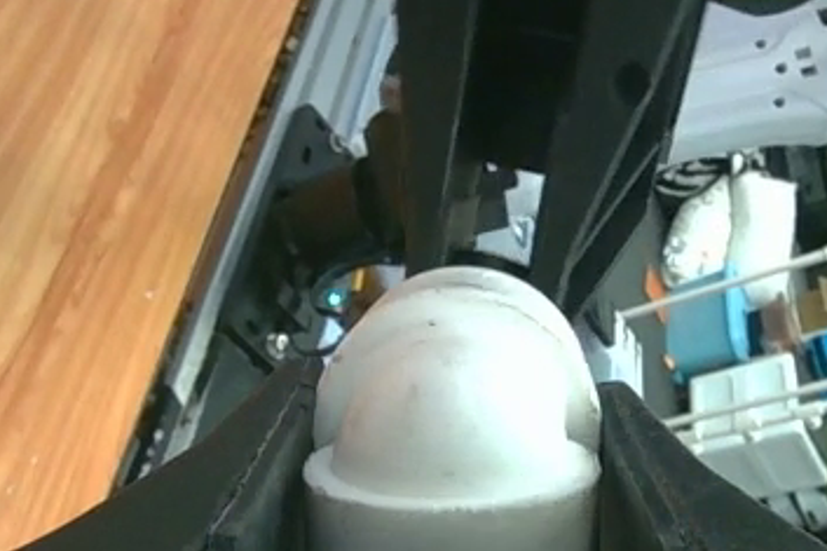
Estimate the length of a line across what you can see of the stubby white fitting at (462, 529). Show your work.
Physical span ≈ 3.2 cm
Endpoints: (308, 529), (593, 529)
Apparent span = 593 − 308 = 285 px
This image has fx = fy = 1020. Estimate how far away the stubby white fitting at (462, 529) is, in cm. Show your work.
Distance from the camera = focal length × physical span / apparent span = 1020 × 3.2 / 285 = 11.5 cm
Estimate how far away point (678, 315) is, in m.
4.386
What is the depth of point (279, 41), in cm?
67.8
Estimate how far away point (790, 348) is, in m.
4.323
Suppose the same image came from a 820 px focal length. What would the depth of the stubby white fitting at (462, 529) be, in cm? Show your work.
Distance from the camera = focal length × physical span / apparent span = 820 × 3.2 / 285 = 9.2 cm
